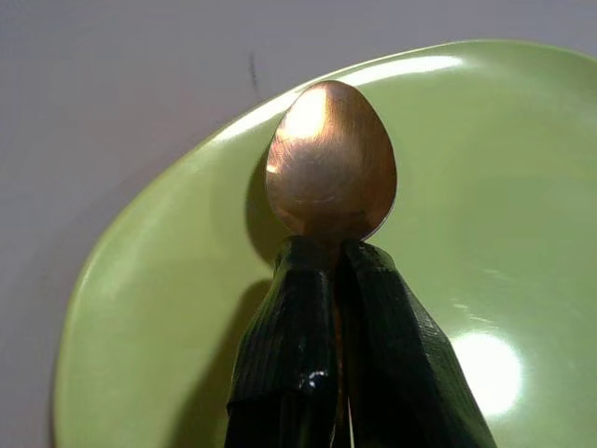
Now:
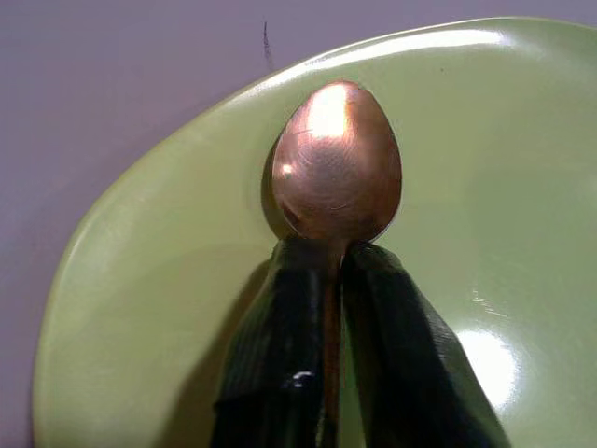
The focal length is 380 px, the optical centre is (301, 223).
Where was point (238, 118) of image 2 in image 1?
[230, 146]
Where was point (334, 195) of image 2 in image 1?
moved
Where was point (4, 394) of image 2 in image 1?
[18, 419]
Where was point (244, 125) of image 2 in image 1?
[236, 153]
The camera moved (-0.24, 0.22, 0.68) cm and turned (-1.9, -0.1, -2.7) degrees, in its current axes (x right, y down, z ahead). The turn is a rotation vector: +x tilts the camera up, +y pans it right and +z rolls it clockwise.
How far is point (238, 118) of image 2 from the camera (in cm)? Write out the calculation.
In image 1: (230, 146)
Lens distortion: small
With the camera's turn undone = (230, 146) rotated by (1.9, 0.1, 2.7) degrees = (234, 130)
Shift in y = 130 - 118 = 12 px
Pixels from centre = 130 - 223 = -93 px
Depth = (focal length × move down - pixels from centre × move ahead) / shift = (380 × 0.22 - (-93) × 0.68) / 12 = (83.6 - (-63.24)) / 12 = 146.84 / 12 = 12.2 cm
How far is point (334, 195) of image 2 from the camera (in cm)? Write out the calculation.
In image 1: it moved, so can't triangulate
Depth ≈ 10.7 cm
